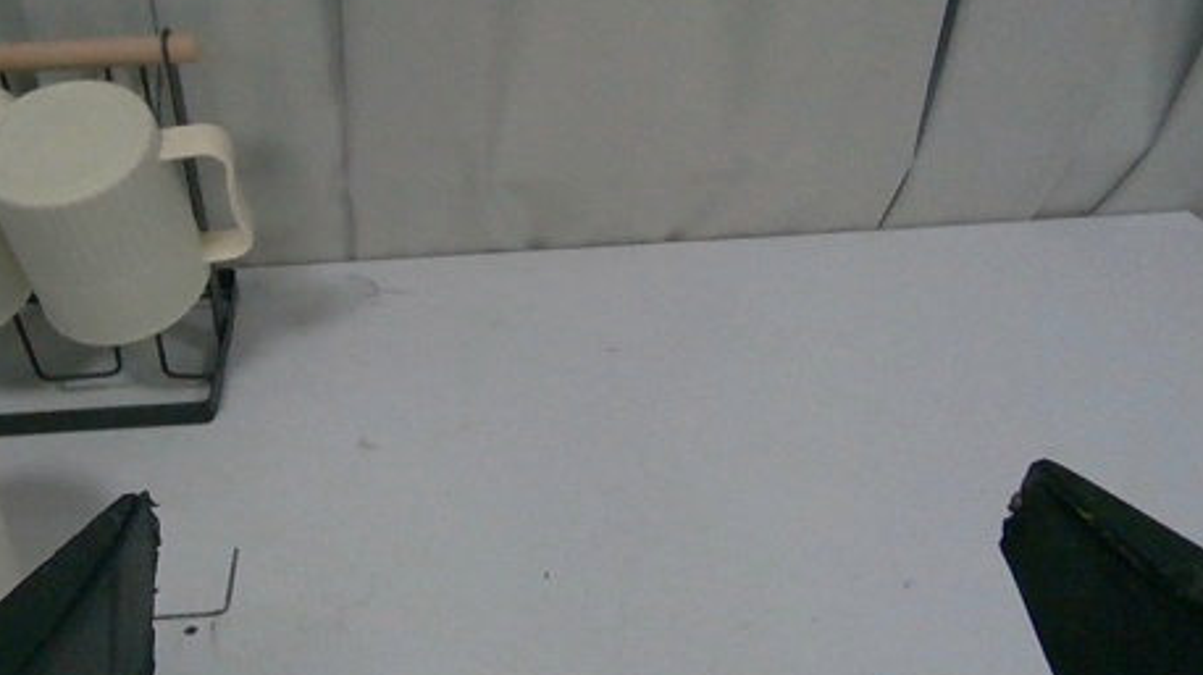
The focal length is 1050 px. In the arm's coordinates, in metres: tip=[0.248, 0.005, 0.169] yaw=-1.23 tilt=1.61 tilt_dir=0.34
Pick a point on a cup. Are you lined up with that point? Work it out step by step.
Cup: pixel (77, 174)
Going straight down, the gripper lands: below the image
Gap right in the image: about -0.163 m
Gap up in the image: about 0.311 m
Image right, in the arm's axes = (cos(yaw), sin(yaw)) = (cos(-1.23), sin(-1.23)) = (0.334, -0.942)
Image up, in the arm's axes = (-sin(yaw), cos(yaw)) = (0.942, 0.334)
Move = gap right * image right + gap up * image up = -0.163 * (0.334, -0.942) + 0.311 * (0.942, 0.334) = (0.239, 0.257) m
Goal = tip + move = (0.248, 0.005) + (0.239, 0.257) = (0.487, 0.262) m
Length of the move = sqrt(0.239^2 + 0.257^2) = 0.351 m
Lined up (within 0.02 m)? 0.351 >= 0.02, so no
